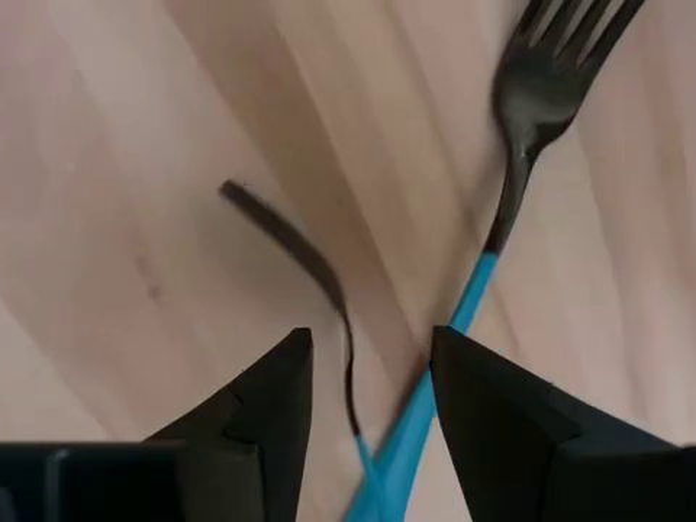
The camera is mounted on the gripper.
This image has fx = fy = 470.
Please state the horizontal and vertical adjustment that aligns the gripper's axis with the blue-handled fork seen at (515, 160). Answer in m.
Right by 0.038 m; up by 0.038 m.
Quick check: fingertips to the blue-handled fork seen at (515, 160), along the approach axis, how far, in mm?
31 mm.
